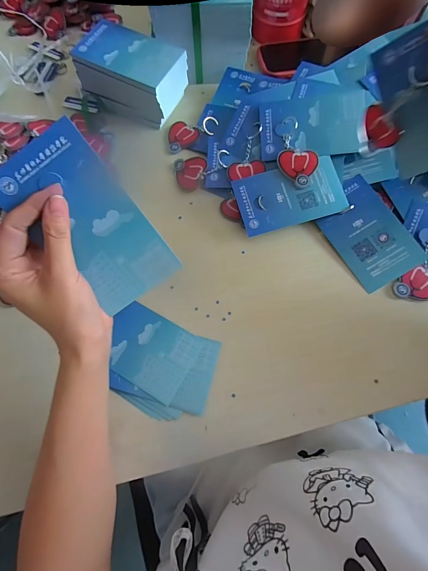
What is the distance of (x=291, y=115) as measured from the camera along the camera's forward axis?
38.2cm

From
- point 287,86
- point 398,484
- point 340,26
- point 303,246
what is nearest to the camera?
point 398,484

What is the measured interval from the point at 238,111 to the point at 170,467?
45.1cm

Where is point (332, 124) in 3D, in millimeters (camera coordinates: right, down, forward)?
(154, -210, 374)

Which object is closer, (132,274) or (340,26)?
(132,274)

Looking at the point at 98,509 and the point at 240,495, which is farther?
the point at 240,495

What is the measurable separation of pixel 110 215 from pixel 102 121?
1.003 feet

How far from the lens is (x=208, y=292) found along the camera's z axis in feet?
1.165

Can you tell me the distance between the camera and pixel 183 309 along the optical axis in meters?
0.346

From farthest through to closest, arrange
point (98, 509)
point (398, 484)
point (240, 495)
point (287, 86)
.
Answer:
point (287, 86), point (240, 495), point (98, 509), point (398, 484)

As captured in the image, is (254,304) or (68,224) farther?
(254,304)

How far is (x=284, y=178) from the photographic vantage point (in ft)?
1.218

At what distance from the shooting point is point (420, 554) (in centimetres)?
15.8

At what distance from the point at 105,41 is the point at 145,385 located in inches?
18.11

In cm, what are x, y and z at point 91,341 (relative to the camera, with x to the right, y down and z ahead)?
(-9.7, 4.4, 22.8)

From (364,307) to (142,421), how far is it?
0.284 m

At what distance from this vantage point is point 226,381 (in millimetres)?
318

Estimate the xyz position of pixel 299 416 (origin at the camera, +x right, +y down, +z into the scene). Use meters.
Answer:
(0.088, 0.135, 0.297)

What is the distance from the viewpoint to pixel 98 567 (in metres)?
0.251

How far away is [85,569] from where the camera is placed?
0.239 meters

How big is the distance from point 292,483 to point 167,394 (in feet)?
0.476

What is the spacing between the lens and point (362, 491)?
0.207m

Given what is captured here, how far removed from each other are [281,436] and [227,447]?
0.057 meters
